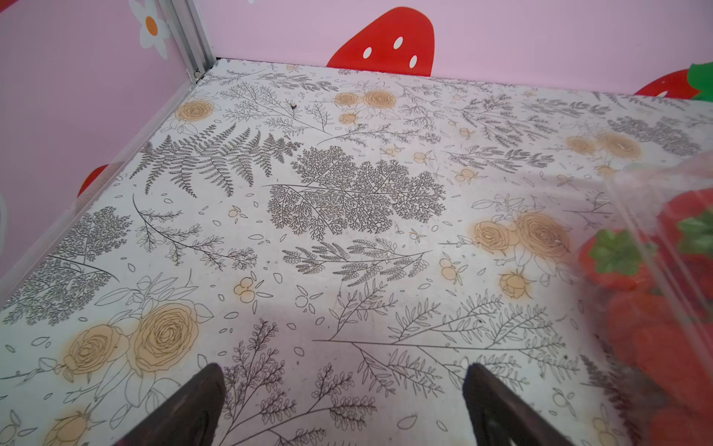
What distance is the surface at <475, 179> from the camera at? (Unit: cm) It's about 22 centimetres away.
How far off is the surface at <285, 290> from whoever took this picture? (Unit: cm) That's 16 centimetres.
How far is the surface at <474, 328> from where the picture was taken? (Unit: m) Around 0.15 metres.
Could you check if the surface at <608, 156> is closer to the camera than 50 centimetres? yes
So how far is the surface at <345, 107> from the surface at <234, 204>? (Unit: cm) roughly 16 centimetres
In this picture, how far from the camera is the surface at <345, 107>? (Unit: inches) About 11 inches from the camera.
